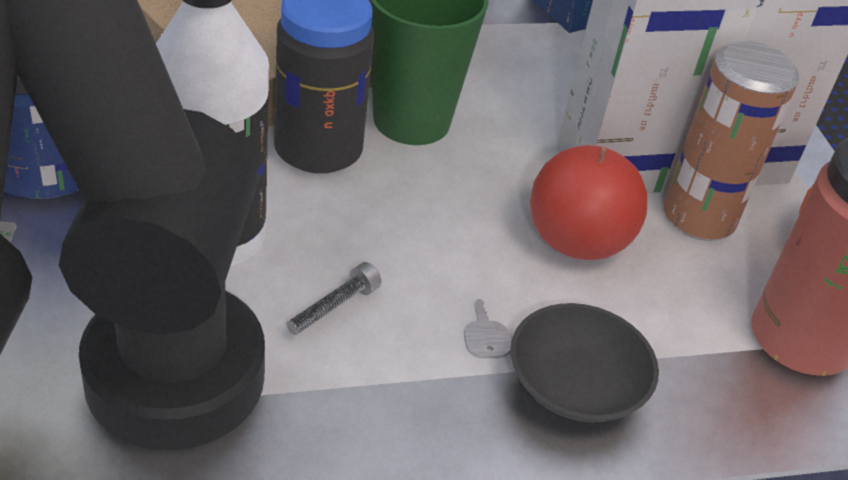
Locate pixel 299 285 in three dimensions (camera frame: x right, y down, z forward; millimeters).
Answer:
(-78, 29, 694)

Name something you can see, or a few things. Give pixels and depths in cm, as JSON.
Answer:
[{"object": "jar", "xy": [322, 82], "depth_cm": 71.2}, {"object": "key", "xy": [486, 336], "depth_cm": 67.7}]

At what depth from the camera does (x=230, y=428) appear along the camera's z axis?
0.603 meters

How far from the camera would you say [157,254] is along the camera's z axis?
0.501 meters

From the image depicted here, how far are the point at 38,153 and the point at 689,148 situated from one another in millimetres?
420

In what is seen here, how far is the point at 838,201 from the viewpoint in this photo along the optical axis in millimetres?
609

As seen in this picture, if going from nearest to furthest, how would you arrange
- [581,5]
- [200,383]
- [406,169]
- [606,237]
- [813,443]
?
[200,383] → [813,443] → [606,237] → [406,169] → [581,5]

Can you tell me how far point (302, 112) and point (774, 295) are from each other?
322mm

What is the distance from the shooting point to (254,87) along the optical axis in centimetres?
61.7

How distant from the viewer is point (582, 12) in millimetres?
929

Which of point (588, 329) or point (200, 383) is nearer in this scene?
point (200, 383)

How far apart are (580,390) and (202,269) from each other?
25.6 centimetres

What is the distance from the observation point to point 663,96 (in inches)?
28.90

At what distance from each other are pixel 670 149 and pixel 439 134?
0.543 ft

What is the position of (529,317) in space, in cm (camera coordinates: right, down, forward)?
(6.4, 4.7, 66.5)

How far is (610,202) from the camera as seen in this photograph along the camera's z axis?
2.269 ft

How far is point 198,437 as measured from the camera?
590 millimetres

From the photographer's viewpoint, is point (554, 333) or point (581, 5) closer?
point (554, 333)
